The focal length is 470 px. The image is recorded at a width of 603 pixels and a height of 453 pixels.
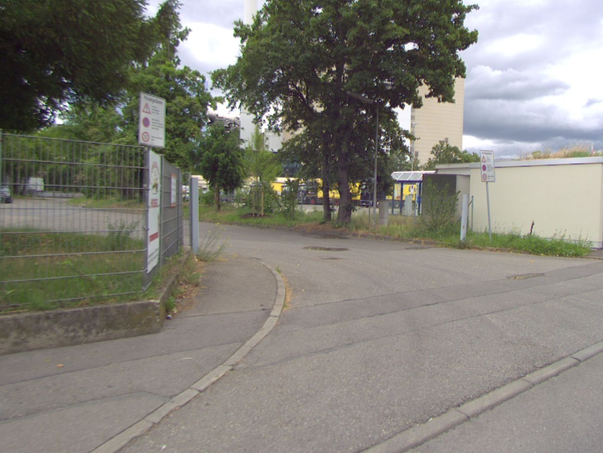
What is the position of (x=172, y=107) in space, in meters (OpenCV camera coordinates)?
(-8.62, -7.75, 32.03)

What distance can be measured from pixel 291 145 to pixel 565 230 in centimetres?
1162

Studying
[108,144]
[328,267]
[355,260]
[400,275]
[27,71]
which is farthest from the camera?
[355,260]

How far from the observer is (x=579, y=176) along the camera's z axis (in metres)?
14.5

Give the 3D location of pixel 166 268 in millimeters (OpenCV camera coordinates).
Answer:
(-1806, 535, 6490)

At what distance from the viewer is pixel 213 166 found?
27710 mm

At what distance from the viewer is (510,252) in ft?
43.2

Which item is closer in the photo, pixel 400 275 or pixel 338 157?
pixel 400 275

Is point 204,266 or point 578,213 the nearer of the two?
point 204,266

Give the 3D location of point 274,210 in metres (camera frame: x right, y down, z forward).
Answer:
(-1.52, -0.88, 27.32)

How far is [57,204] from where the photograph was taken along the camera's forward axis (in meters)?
4.32

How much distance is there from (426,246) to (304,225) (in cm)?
768

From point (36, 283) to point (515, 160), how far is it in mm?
15534

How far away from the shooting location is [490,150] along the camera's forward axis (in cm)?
1474

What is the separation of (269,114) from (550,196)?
13.4m

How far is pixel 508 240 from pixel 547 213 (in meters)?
2.46

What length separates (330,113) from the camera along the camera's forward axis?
18815 millimetres

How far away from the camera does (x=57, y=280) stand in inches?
197

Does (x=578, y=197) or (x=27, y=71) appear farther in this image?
(x=578, y=197)

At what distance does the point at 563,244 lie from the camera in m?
13.2

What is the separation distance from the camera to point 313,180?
70.7 ft

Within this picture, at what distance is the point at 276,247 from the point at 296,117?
27.2 ft

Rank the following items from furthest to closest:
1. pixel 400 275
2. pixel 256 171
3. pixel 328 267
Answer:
1. pixel 256 171
2. pixel 328 267
3. pixel 400 275
